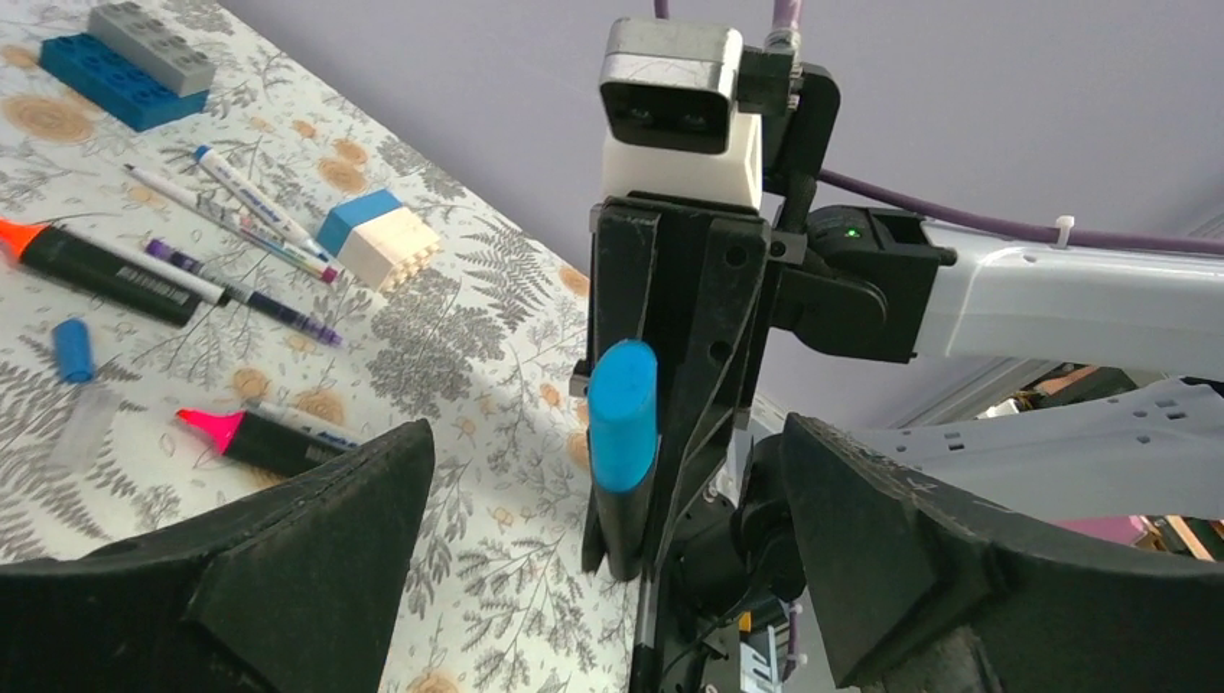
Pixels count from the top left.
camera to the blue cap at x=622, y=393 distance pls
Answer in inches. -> Somewhere near 5.9 inches.
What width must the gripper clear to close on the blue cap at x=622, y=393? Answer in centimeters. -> 1.7 centimeters, roughly.
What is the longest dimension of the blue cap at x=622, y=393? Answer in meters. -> Approximately 0.041 meters.
